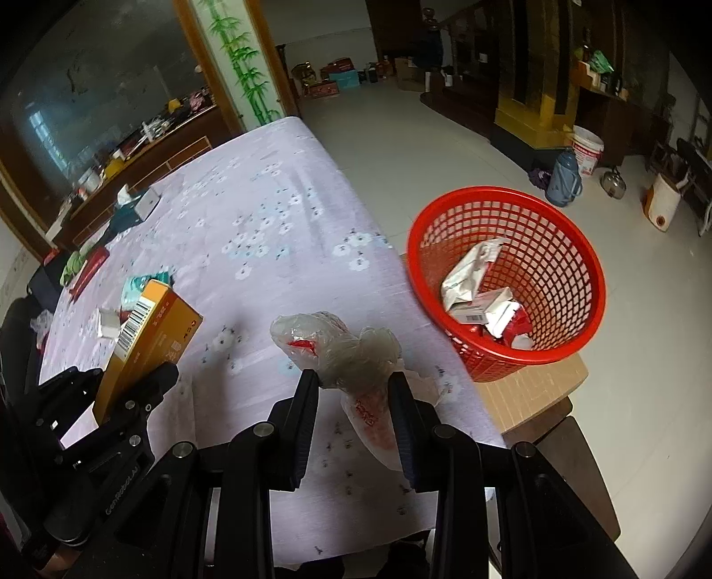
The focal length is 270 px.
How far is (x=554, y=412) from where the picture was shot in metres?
0.378

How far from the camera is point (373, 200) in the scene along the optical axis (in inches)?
59.63

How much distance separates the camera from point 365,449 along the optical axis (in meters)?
0.178

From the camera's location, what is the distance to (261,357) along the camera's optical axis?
0.802ft

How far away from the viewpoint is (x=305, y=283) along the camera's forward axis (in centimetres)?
27.7

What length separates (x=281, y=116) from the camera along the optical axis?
1.053 m

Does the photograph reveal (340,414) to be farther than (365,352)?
Yes

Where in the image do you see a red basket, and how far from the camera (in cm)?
[574, 250], 22.1 cm

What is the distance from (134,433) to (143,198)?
0.641 meters

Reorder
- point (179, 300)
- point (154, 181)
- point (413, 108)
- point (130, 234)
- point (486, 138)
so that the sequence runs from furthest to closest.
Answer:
point (413, 108)
point (486, 138)
point (154, 181)
point (130, 234)
point (179, 300)

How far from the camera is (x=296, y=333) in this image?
0.129 meters

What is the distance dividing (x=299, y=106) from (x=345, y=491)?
4.104 metres

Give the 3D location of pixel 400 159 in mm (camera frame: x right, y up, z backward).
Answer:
(354, 1049, -1721)

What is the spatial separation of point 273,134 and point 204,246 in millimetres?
398

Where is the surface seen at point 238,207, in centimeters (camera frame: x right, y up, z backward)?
(-18.5, 16.4, -40.2)

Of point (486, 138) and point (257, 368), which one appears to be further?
point (486, 138)

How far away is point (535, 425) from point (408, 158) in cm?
184.0

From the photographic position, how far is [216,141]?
3.009ft
